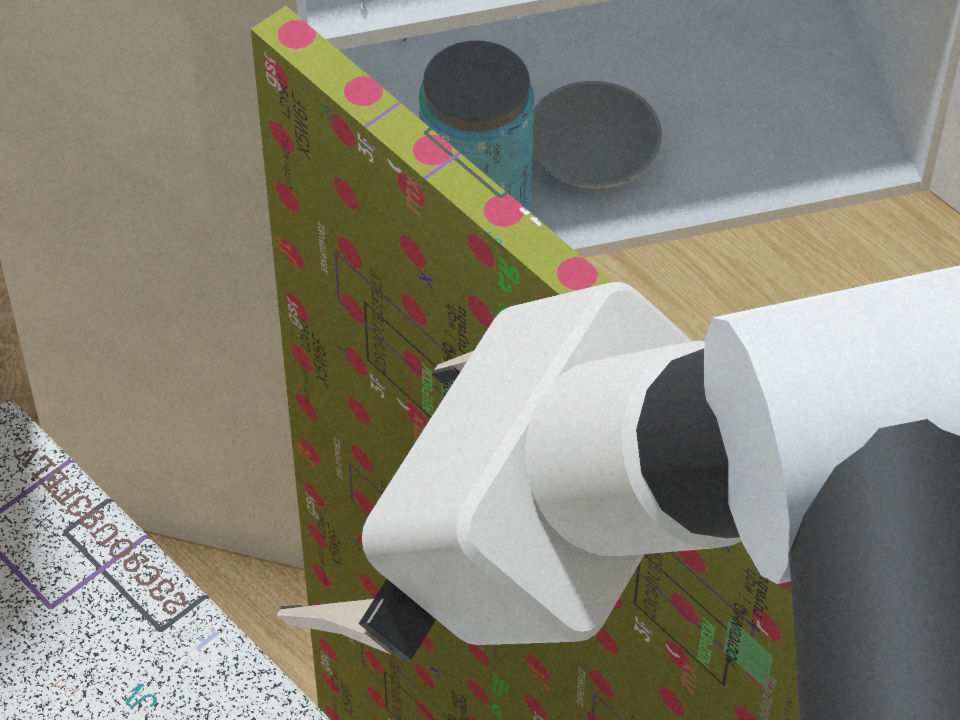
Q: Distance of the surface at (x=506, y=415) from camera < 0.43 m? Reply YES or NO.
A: NO
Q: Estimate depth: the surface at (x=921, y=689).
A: ~0.567 m
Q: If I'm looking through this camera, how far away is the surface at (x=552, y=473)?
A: ~0.725 m
